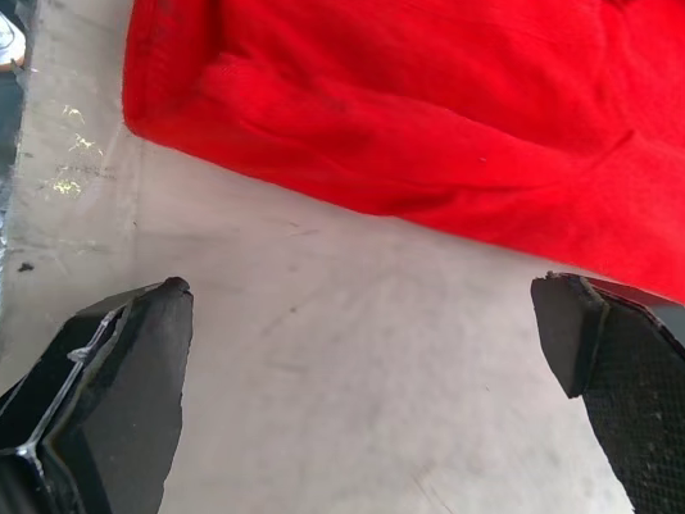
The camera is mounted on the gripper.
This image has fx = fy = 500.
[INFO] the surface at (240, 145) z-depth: 105 millimetres
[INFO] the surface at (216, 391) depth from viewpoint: 110 millimetres
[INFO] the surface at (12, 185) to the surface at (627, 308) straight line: 113 millimetres
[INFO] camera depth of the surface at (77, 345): 68 millimetres
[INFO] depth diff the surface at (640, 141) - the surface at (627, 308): 82 millimetres
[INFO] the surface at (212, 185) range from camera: 116 millimetres
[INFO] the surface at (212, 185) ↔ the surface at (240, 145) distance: 16 millimetres
